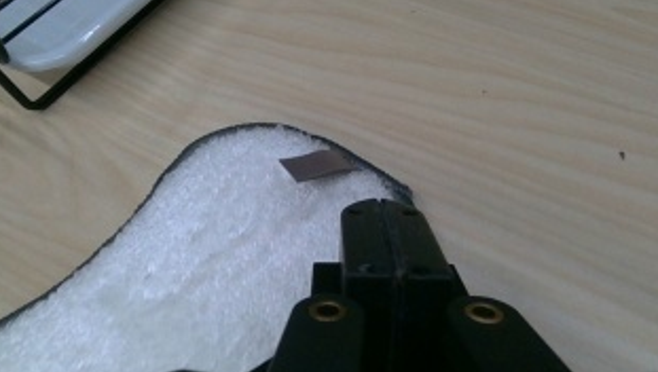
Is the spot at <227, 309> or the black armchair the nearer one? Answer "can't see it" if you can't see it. can't see it
Where in the image can you see a small tag? Answer "can't see it" if you can't see it. <320, 165>
Find the distance between the spot at <356, 256> and the spot at <172, 149>. 123mm.
